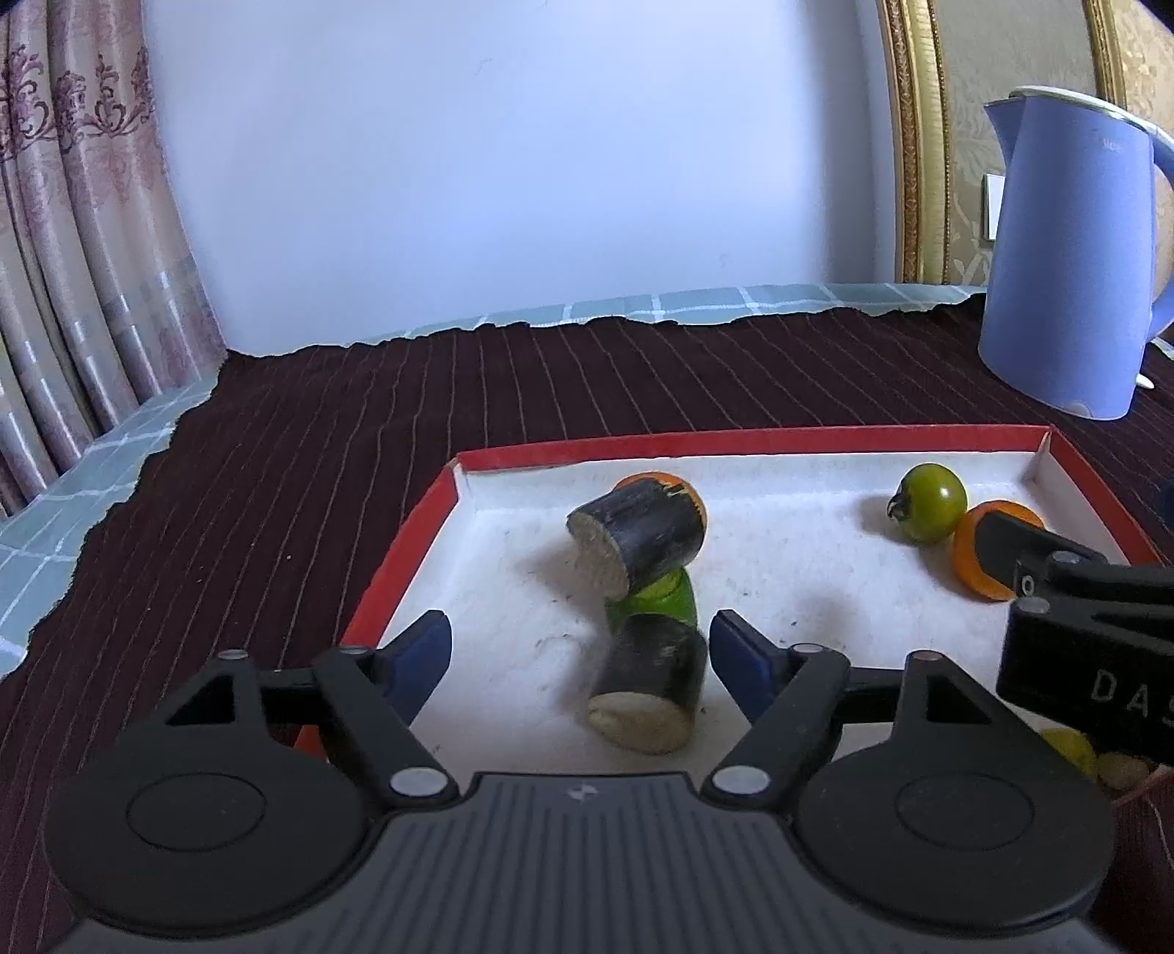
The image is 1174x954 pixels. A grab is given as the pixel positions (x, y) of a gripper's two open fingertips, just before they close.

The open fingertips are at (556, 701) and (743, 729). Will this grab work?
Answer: Yes

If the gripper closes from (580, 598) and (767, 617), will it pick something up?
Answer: No

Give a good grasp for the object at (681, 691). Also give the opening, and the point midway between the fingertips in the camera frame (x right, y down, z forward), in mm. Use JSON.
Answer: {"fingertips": [[562, 689], [710, 533]], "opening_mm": 83, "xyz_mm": [21, 38, 179]}

